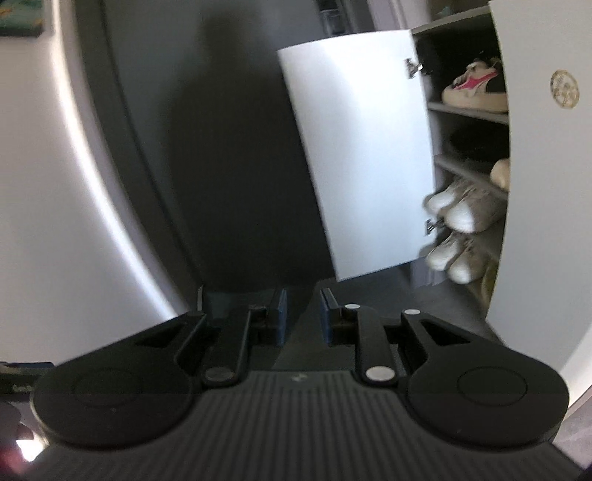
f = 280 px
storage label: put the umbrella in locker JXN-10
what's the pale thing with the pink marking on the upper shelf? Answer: it's a shoe.
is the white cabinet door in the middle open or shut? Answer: wide open
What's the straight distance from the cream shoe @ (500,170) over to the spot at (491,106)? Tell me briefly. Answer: I get 13.4 centimeters.
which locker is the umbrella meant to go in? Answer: the umbrella goes in locker JXN-10.
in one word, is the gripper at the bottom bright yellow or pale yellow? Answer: black
